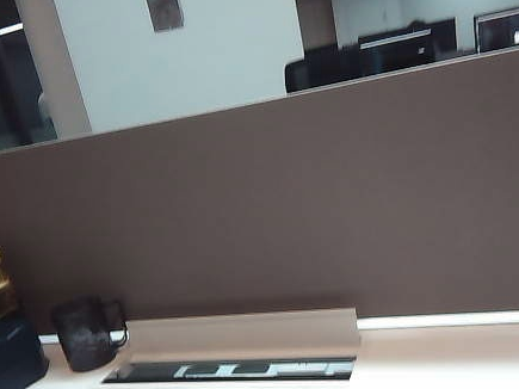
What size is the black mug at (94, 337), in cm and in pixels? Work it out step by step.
Actual span ~ 11.1 cm
Opposite edges: (81, 297), (103, 364)
Apparent span = sqrt((103 - 81)**2 + (364 - 297)**2) = 71 px
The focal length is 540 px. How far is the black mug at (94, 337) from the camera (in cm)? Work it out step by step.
Depth = focal length * actual span / apparent span = 540 * 11.1 / 71 = 84.4 cm
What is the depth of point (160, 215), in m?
0.80
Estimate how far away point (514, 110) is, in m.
0.62
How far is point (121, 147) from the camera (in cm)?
77.0
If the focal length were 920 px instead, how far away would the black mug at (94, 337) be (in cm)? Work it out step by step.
Depth = focal length * actual span / apparent span = 920 * 11.1 / 71 = 143.8 cm
